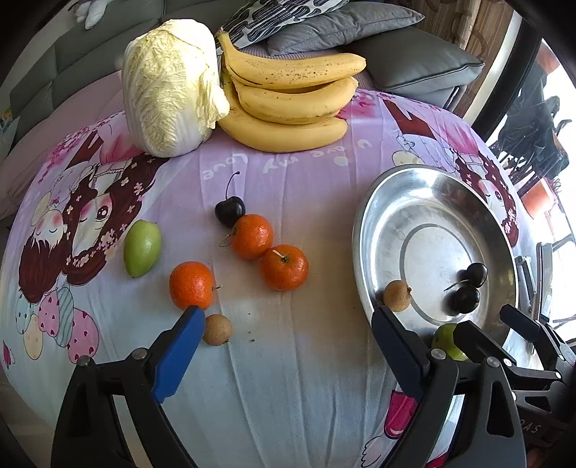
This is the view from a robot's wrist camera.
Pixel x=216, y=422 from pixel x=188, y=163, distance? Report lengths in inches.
Estimated: 10.5 inches.

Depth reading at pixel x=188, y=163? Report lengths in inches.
It's about 9.1 inches away.

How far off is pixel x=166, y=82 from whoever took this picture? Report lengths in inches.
I'd estimate 5.1 inches.

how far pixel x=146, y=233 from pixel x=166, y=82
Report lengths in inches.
Looks like 5.4 inches.

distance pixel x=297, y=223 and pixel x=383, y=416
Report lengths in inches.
The distance is about 7.6 inches.

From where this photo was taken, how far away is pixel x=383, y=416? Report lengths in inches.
Around 5.2 inches.

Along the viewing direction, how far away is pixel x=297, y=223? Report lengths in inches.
Roughly 8.0 inches from the viewpoint.

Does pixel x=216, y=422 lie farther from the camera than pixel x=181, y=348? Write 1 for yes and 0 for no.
1

